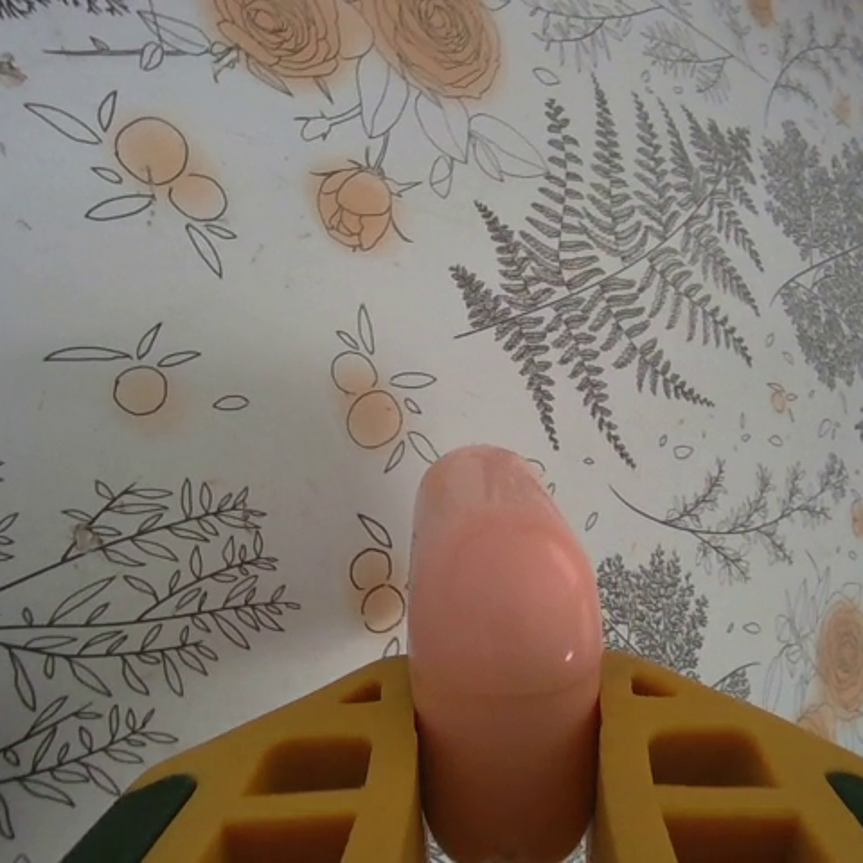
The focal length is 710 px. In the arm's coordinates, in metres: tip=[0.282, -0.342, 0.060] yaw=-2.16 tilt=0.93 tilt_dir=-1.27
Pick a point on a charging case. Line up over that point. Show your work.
Charging case: at (502, 596)
Spot straight below the gripper: (342, 671)
Offset right in the image ≈ -0.017 m (as if seen from straight overhead; perspective puts the point's pixel right of the landing spot)
Offset up in the image ≈ 0.013 m
Image right, in the arm's axes = (cos(yaw), sin(yaw)) = (cos(-2.16), sin(-2.16)) = (-0.556, -0.831)
Image up, in the arm's axes = (-sin(yaw), cos(yaw)) = (0.831, -0.556)
Move = offset right · image right + offset up · image up = -0.017 · (-0.556, -0.831) + 0.013 · (0.831, -0.556) = (0.020, 0.007) m
Target = tip + move = (0.282, -0.342) + (0.020, 0.007) = (0.302, -0.335) m
Length of the move = √(0.020² + 0.007²) = 0.021 m
Lined up before moving (within 0.02 m)? 0.021 ≥ 0.02, so no
